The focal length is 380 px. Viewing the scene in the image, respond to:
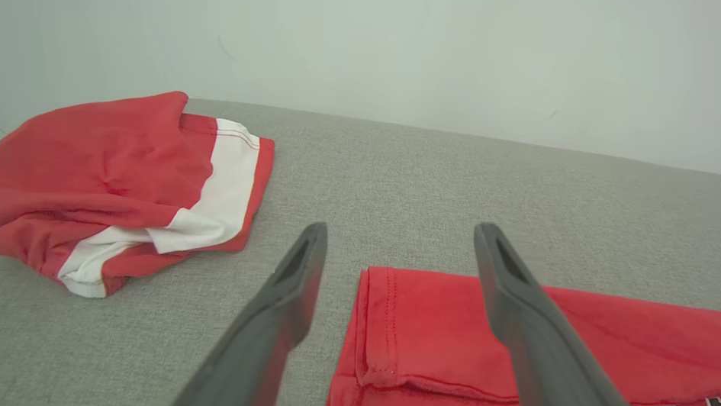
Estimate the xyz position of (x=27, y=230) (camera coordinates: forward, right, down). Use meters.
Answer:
(0.216, -0.185, 0.015)

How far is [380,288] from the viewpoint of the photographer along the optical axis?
0.23 m

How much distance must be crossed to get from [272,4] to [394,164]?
35.1 cm

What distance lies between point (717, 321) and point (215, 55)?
2.236 feet

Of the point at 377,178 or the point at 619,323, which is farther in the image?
the point at 377,178

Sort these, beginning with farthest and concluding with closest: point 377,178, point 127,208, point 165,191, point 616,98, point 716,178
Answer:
1. point 616,98
2. point 716,178
3. point 377,178
4. point 165,191
5. point 127,208

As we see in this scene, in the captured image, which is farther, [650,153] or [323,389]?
[650,153]

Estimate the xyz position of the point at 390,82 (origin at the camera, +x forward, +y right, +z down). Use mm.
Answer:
(604, 49, -200)

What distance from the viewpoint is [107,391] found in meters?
0.20

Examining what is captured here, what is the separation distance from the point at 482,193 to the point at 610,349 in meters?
0.17

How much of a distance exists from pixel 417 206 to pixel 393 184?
0.04 m

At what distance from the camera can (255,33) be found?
0.57 m

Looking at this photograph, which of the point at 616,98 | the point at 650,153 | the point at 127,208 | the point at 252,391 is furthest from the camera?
the point at 650,153

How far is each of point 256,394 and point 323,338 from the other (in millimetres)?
163

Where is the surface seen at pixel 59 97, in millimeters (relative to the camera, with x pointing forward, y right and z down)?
(653, -511, -180)

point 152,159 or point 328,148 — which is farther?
point 328,148

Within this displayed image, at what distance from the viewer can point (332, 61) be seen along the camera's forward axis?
592 millimetres

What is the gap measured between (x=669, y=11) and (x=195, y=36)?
73.5cm

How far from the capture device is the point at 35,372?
199mm

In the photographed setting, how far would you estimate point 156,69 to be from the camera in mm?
616

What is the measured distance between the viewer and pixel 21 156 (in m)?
0.24

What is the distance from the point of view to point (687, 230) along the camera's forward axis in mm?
340

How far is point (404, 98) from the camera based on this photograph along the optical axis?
619mm
